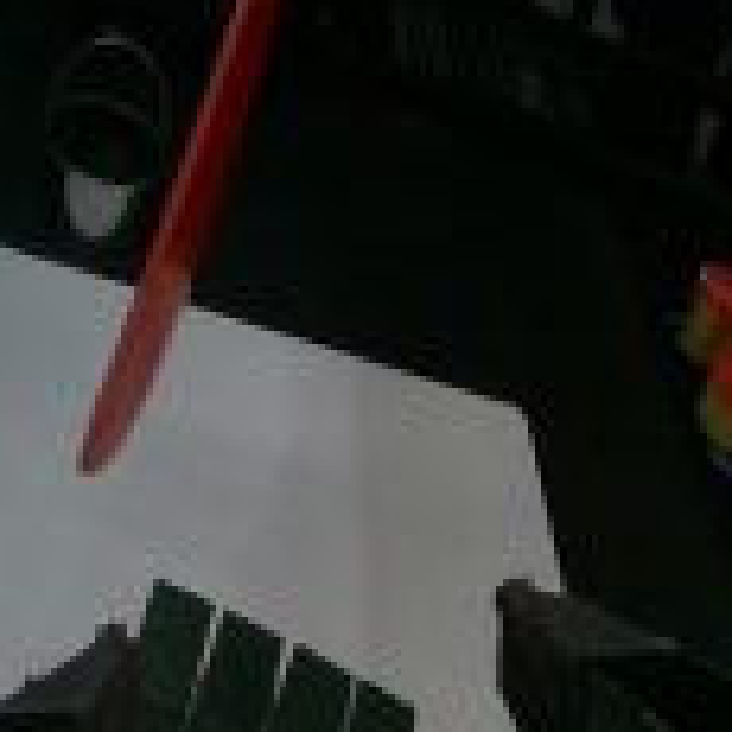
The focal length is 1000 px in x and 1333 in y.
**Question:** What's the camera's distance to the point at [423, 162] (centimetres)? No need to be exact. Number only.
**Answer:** 59

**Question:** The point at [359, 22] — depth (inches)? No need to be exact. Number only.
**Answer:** 25

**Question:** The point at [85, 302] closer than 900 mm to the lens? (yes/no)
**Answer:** yes

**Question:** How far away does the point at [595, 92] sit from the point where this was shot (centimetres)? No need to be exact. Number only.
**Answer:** 70

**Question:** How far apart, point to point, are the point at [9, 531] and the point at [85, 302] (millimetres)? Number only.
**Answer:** 102

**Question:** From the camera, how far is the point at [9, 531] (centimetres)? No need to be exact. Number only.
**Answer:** 34

